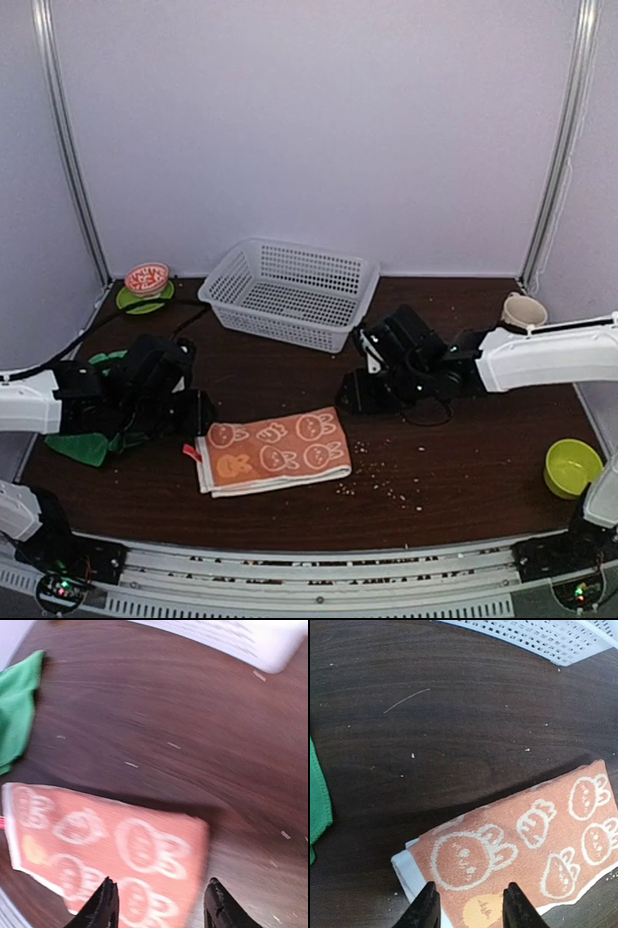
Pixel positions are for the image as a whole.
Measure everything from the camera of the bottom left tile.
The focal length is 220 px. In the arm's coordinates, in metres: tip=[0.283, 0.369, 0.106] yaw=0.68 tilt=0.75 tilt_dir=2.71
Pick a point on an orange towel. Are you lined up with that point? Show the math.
Orange towel: pixel (95, 838)
Going straight down, the gripper lands at: (198, 862)
Offset right in the image ≈ -0.100 m
Offset up in the image ≈ 0.018 m
Image right, in the arm's axes = (cos(yaw), sin(yaw)) = (cos(0.68), sin(0.68)) = (0.778, 0.629)
Image up, in the arm's axes = (-sin(yaw), cos(yaw)) = (-0.629, 0.778)
Move = offset right × image right + offset up × image up = -0.100 × (0.778, 0.629) + 0.018 × (-0.629, 0.778) = (-0.089, -0.049) m
New position = tip + move = (0.283, 0.369) + (-0.089, -0.049) = (0.194, 0.320) m
Distance to move = √((-0.089)² + (-0.049)²) = 0.102 m
Lined up (within 0.02 m)? 0.102 ≥ 0.02, so no
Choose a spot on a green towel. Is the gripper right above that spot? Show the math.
Green towel: pixel (7, 720)
Going straight down, the gripper lands at: (198, 862)
Offset right in the image ≈ -0.326 m
Offset up in the image ≈ 0.206 m
Image right, in the arm's axes = (cos(yaw), sin(yaw)) = (cos(0.68), sin(0.68)) = (0.778, 0.629)
Image up, in the arm's axes = (-sin(yaw), cos(yaw)) = (-0.629, 0.778)
Move = offset right × image right + offset up × image up = -0.326 × (0.778, 0.629) + 0.206 × (-0.629, 0.778) = (-0.383, -0.045) m
New position = tip + move = (0.283, 0.369) + (-0.383, -0.045) = (-0.100, 0.324) m
Distance to move = √((-0.383)² + (-0.045)²) = 0.386 m
Lined up (within 0.02 m)? 0.386 ≥ 0.02, so no
